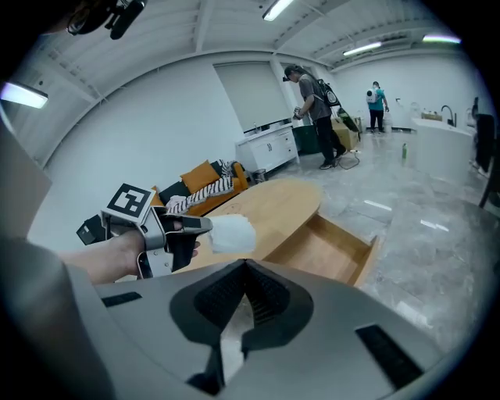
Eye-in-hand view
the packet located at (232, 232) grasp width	9.9cm.
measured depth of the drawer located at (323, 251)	37.2cm.
